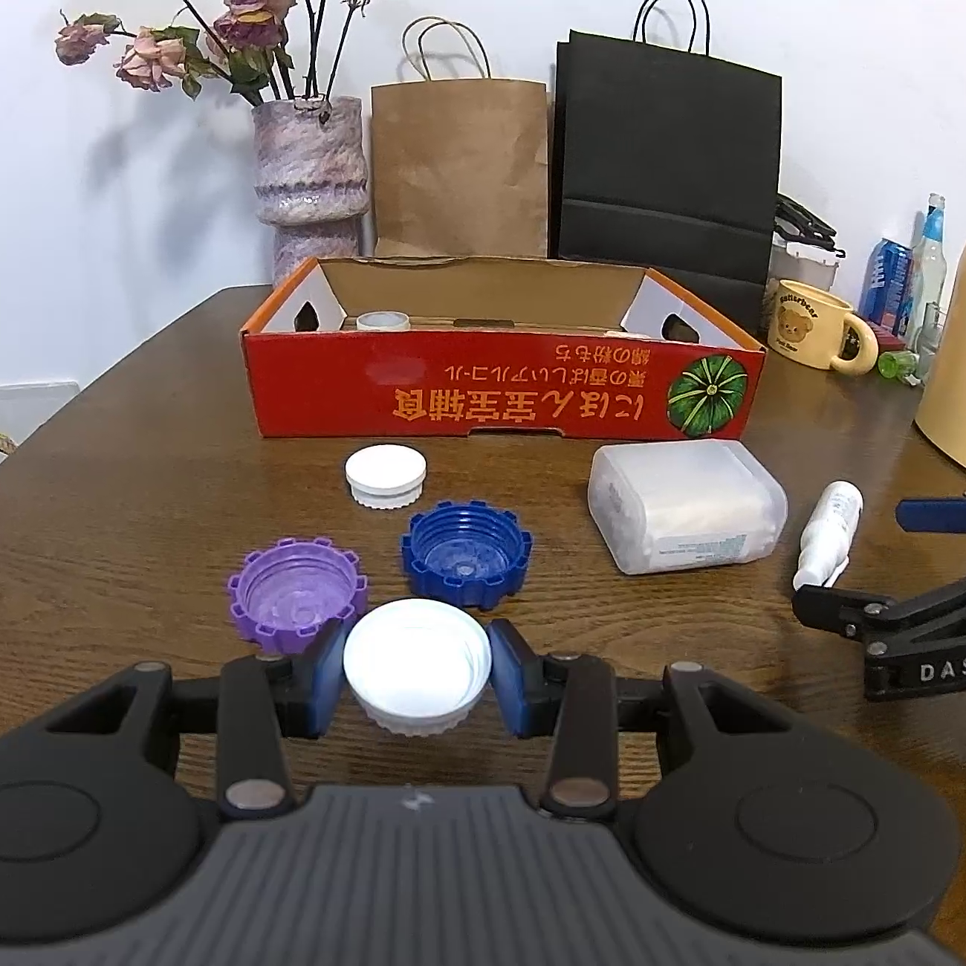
<question>Which border of the frame, right or left, lies furthest from the purple cap at column 296, row 585?</question>
<answer>Right</answer>
<question>Would shoving the purple cap at column 296, row 585 rightward bring it closer to the middle of the picture?</question>
<answer>Yes</answer>
